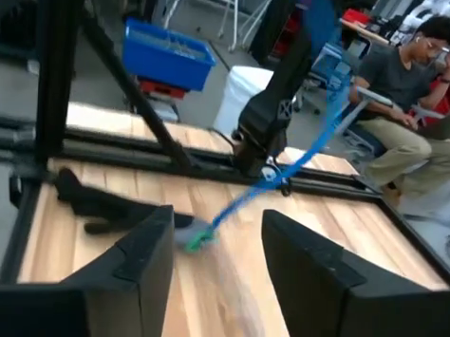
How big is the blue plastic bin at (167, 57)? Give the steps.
True size ≈ 52.5 cm
Edges: (123, 44), (210, 70)
Size in the image = √((210 − 123)² + (70 − 44)²) = 91 px
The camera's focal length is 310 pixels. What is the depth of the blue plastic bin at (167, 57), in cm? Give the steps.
Depth = focal length × true size ÷ size in the image = 310 × 52.5 ÷ 91 = 178.8 cm
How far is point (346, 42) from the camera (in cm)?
358.5
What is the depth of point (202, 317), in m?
0.362
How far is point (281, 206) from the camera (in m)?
0.590
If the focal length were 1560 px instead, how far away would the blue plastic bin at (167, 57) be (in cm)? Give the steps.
Depth = focal length × true size ÷ size in the image = 1560 × 52.5 ÷ 91 = 900.0 cm
